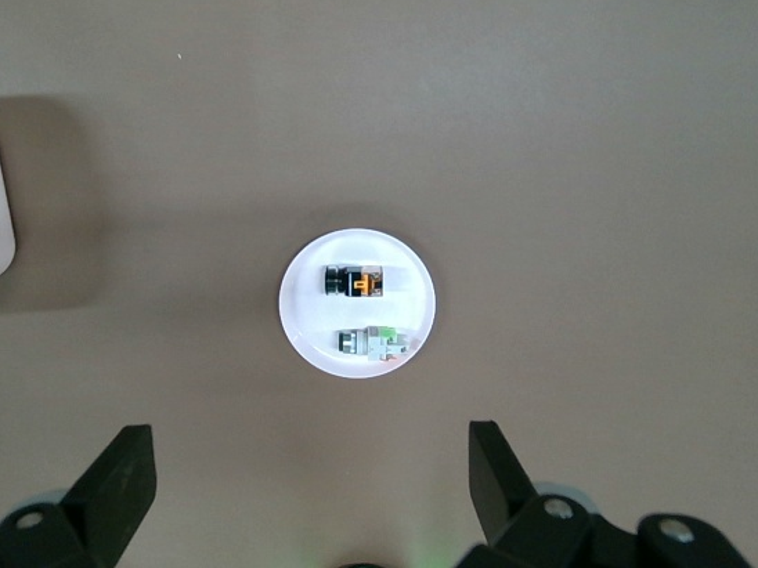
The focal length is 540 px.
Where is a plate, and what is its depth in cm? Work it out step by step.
Position in the image: (302, 319)
Opposite edges: (278, 303), (435, 303)
Apparent size = 435 - 278 = 157 px
Actual size: about 18.6 cm
Distance = focal length * actual size / apparent size = 540 * 18.6 / 157 = 64.0 cm
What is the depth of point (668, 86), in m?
0.591
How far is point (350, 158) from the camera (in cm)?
61.7
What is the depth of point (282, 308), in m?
0.638
